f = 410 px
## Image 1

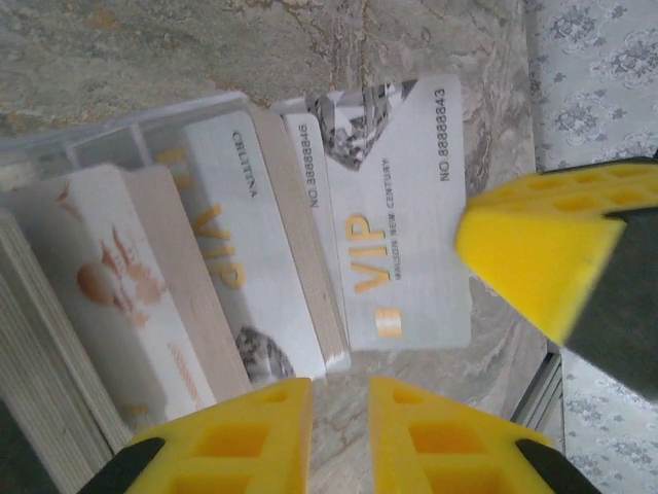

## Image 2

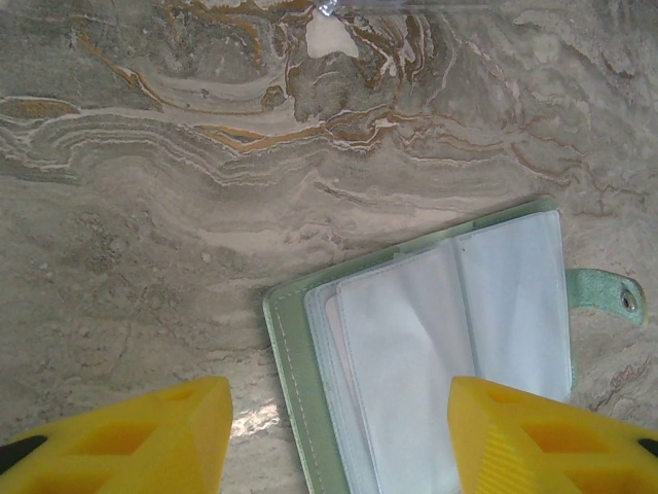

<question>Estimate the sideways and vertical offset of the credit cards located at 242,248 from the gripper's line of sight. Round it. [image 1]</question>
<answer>Left 3 cm, up 2 cm</answer>
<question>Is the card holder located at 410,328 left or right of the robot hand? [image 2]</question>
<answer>Right</answer>
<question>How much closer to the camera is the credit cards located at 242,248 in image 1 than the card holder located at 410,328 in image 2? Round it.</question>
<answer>4 cm</answer>
